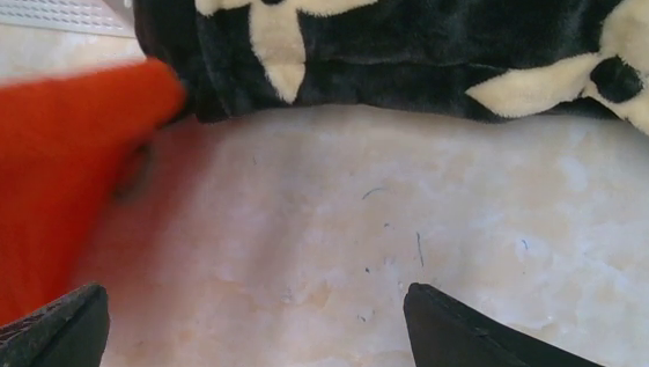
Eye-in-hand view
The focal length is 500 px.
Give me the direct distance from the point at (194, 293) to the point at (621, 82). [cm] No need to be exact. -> About 31cm.
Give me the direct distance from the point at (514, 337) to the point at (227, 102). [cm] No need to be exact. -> About 29cm.
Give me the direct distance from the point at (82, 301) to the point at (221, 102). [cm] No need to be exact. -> About 26cm.
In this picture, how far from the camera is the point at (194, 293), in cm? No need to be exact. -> About 38cm from the camera.
